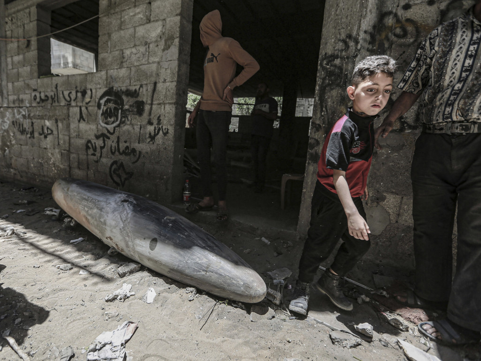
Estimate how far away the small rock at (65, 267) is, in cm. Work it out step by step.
Edge pixels: (56, 268), (73, 266)
Physical size ≈ 15.2 cm
Size in the image = √((73 − 56)² + (268 − 266)²) = 17 px
Focal length ≈ 250 px
Distance = focal length × physical size / size in the image = 250 × 15.2 / 17 = 223.5 cm
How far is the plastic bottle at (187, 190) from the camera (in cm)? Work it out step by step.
Edge pixels: (186, 179), (186, 205)
Physical size ≈ 34.1 cm
Size in the image = 205 − 179 = 26 px
Distance = focal length × physical size / size in the image = 250 × 34.1 / 26 = 327.9 cm
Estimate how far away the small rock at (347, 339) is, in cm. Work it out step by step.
Edge pixels: (329, 332), (359, 345)
Physical size ≈ 20.1 cm
Size in the image = √((359 − 329)² + (345 − 332)²) = 33 px
Distance = focal length × physical size / size in the image = 250 × 20.1 / 33 = 152.3 cm
